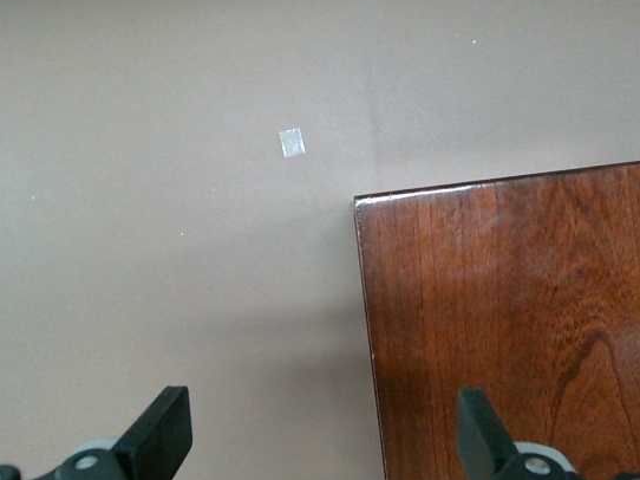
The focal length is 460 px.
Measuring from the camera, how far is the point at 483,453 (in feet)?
0.370

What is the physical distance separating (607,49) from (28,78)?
65.3 centimetres

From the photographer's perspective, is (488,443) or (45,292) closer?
(488,443)

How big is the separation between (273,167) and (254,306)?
6.40 inches

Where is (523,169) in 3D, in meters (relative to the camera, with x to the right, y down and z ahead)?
(0.228, -0.079, 0.510)

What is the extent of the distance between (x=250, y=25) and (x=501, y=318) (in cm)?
41.1

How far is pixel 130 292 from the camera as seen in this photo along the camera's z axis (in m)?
0.541

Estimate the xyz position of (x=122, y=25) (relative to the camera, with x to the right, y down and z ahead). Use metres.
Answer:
(-0.225, -0.243, 0.524)

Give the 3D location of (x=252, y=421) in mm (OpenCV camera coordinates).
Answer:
(-81, 217, 541)

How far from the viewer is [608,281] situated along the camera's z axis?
309 mm

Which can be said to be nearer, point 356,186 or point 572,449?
point 572,449

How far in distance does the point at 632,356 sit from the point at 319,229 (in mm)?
319

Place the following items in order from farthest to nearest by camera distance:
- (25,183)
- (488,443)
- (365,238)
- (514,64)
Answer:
(25,183), (514,64), (365,238), (488,443)

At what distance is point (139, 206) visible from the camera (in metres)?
0.534

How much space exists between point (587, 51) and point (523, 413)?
0.405 metres

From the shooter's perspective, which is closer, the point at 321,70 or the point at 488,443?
the point at 488,443

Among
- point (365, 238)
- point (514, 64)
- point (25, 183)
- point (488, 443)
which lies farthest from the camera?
point (25, 183)

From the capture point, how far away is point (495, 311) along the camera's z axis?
313 millimetres

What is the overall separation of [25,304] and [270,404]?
12.58 inches

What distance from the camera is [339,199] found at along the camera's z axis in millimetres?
522

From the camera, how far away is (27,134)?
536mm

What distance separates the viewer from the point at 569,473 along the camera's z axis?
108mm

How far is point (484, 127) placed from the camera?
20.08 inches
